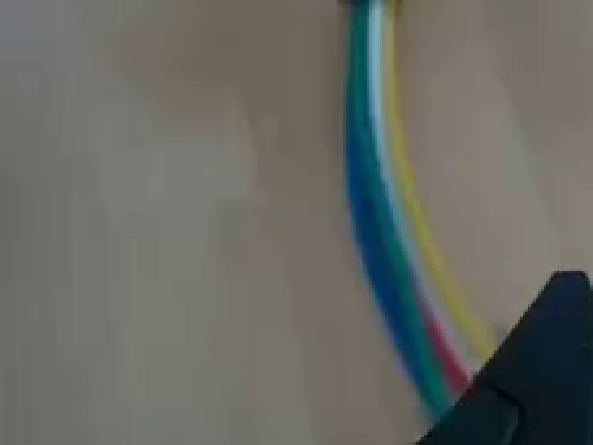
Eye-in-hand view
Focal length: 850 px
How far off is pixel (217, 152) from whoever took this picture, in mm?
272 mm

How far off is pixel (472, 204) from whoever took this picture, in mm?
270 mm

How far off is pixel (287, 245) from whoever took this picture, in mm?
260 mm

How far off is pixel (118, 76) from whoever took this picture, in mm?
280 mm

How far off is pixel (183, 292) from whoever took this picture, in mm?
254 mm

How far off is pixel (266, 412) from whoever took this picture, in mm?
241 mm

